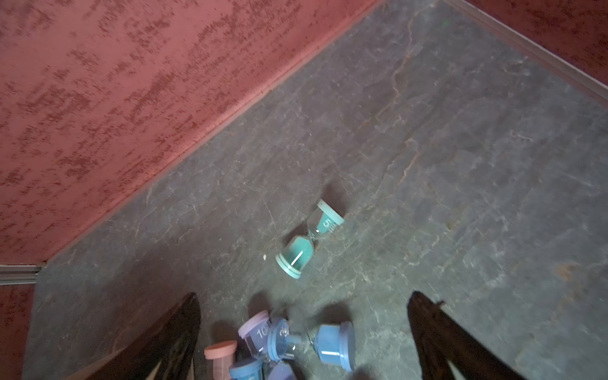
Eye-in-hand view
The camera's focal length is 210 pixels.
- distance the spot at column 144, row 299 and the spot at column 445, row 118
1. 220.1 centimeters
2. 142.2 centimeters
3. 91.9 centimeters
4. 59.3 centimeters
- 4
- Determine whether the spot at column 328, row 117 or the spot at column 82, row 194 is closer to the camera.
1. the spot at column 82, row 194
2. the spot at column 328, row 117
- 2
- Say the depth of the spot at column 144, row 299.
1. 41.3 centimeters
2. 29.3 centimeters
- 1
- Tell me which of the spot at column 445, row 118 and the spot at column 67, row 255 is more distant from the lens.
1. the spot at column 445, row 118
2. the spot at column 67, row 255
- 2
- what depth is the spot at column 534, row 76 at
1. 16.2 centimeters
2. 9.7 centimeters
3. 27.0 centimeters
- 3
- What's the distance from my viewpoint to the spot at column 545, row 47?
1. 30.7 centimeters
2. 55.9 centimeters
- 1
